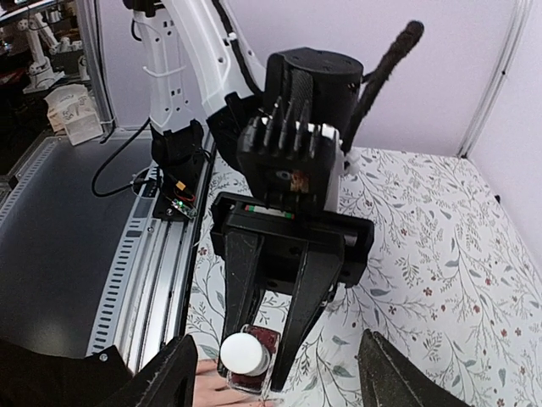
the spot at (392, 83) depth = 62.5cm.
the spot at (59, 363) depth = 25.6cm.
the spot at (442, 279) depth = 43.2cm.
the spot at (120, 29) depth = 50.9cm.
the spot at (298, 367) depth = 33.2cm.
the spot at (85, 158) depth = 59.9cm.
